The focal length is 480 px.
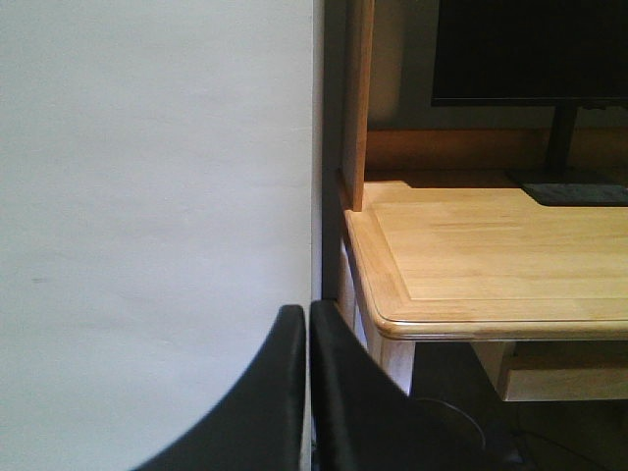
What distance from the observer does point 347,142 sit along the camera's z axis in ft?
2.70

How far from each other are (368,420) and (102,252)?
796 millimetres

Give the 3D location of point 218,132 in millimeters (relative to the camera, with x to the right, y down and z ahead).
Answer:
(-125, -120, 716)

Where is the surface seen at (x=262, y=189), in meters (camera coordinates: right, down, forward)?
(-0.063, -0.038, 0.752)

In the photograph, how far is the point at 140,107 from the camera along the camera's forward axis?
70.0cm

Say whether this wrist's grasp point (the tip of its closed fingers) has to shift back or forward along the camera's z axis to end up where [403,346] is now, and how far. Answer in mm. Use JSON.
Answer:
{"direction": "forward", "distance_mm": 398}

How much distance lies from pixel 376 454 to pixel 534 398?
56.4 cm

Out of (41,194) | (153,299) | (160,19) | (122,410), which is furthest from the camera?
(122,410)

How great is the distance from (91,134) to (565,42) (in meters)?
0.73

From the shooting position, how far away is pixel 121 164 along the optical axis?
0.73 m

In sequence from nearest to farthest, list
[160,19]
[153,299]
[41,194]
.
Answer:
[160,19] → [41,194] → [153,299]

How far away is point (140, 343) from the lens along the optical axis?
2.828 ft

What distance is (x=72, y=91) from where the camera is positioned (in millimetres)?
689

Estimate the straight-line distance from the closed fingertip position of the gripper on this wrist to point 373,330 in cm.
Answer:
42.3

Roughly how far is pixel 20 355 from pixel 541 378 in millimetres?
835

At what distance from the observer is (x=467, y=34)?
0.74 meters

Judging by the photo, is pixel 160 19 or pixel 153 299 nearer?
pixel 160 19

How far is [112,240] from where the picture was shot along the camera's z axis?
783 mm

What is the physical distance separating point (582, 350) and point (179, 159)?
0.58m

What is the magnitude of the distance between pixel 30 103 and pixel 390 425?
0.77 meters

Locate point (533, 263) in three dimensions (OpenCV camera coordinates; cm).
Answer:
(28.7, 6.1, 61.0)

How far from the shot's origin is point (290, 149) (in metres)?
0.73

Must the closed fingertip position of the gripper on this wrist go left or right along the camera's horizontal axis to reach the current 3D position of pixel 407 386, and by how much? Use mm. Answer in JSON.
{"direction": "right", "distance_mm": 118}

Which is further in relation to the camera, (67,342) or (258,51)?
(67,342)

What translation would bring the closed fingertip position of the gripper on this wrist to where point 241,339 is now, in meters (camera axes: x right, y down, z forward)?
(-0.109, 0.191, 0.743)

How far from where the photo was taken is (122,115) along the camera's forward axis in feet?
2.31
